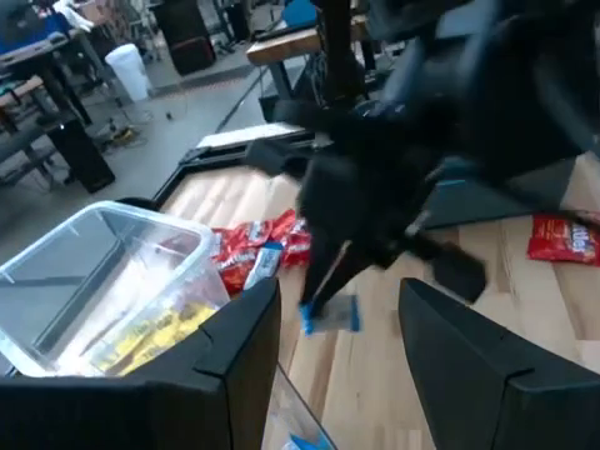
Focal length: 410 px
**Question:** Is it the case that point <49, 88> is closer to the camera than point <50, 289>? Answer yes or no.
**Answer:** no

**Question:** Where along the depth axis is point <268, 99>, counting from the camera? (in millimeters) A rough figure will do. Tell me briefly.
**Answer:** Depth: 2323 mm.

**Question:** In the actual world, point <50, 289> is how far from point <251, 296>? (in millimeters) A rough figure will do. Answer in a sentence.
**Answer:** I get 528 mm.

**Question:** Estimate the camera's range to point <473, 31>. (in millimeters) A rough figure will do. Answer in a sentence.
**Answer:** It's 166 mm away.

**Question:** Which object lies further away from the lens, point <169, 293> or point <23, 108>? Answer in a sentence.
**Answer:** The farther one is point <23, 108>.

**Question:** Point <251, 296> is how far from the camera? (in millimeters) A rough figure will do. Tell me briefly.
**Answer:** Roughly 91 mm from the viewpoint.

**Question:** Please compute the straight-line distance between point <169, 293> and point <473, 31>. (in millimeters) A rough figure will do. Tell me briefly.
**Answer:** approx 290 mm

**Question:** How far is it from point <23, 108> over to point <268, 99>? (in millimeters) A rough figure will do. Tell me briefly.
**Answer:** roughly 2701 mm

